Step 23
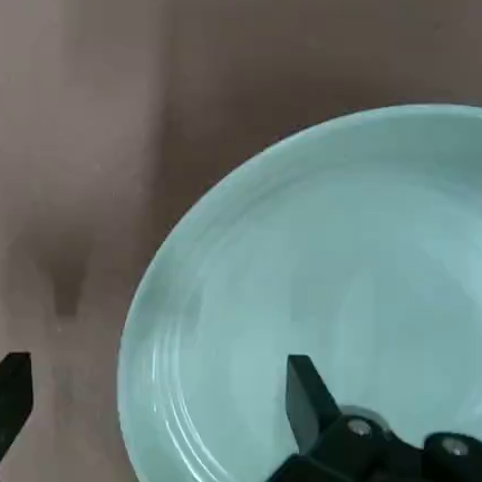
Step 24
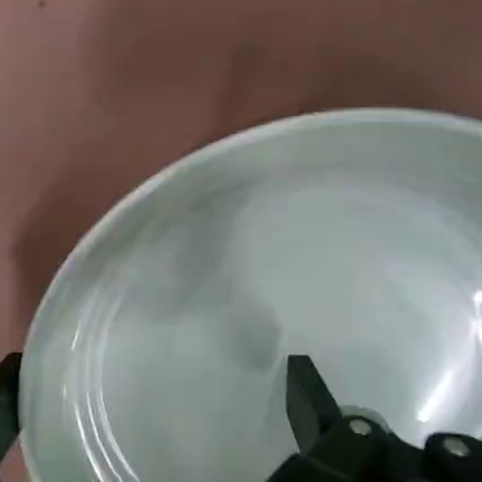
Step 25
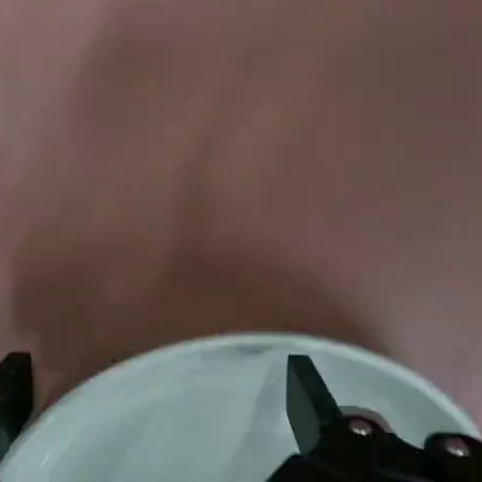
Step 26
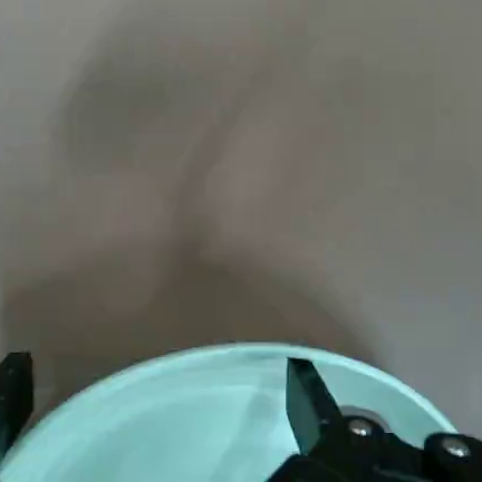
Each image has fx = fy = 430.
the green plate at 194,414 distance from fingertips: 2.2 cm
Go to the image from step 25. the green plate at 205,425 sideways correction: 1.6 cm right
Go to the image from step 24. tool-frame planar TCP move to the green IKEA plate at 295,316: 4.6 cm right and 1.9 cm up
